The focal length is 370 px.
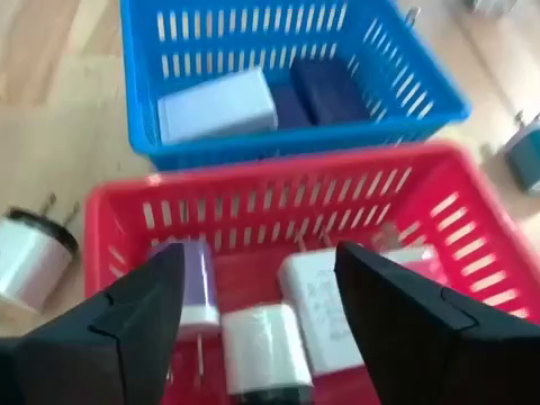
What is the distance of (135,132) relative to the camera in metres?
0.141

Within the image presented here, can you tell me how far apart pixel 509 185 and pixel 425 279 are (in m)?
0.192

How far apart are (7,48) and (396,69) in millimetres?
254

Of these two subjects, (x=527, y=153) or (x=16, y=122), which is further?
(x=527, y=153)

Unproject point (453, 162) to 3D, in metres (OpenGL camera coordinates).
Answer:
(0.077, 0.017, -0.163)

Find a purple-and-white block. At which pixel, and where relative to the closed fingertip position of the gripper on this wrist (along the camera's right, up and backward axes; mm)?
(194, 286), offset (-29, -15, -32)

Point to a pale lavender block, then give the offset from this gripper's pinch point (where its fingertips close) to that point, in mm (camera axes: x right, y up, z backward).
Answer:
[216, 106], offset (-28, 69, -83)

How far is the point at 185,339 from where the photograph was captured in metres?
0.143

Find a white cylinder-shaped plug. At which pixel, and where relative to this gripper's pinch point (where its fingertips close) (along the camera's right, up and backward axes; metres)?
[261, 340], offset (-0.003, -0.033, -0.025)

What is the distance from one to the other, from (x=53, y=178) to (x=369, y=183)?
163mm

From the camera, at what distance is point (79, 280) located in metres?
0.163

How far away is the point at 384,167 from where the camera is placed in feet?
0.532

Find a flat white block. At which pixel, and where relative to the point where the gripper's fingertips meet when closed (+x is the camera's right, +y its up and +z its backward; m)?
[326, 295], offset (0.024, -0.021, -0.045)

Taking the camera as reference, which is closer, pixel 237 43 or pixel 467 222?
pixel 467 222

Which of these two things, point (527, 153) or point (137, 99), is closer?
point (137, 99)

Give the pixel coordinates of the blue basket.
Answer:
(143,91)

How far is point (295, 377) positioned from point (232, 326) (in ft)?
0.093

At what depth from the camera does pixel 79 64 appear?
0.768ft

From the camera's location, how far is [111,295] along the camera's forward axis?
70 millimetres

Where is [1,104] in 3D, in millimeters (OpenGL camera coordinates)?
(-165, 61, -207)

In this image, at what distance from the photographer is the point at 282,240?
183 mm

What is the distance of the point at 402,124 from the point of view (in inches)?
6.58
